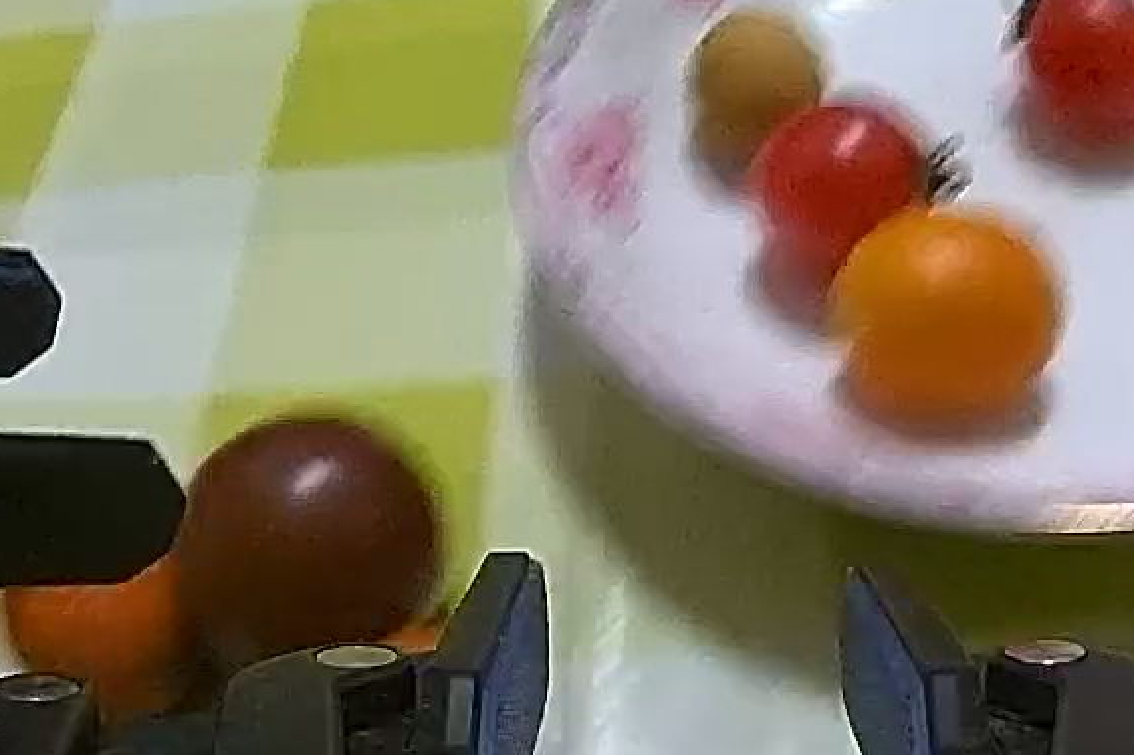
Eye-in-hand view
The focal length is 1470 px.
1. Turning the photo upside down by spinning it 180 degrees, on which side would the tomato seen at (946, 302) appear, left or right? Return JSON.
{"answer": "left"}
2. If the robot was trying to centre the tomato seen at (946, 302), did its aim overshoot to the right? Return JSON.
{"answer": "no"}
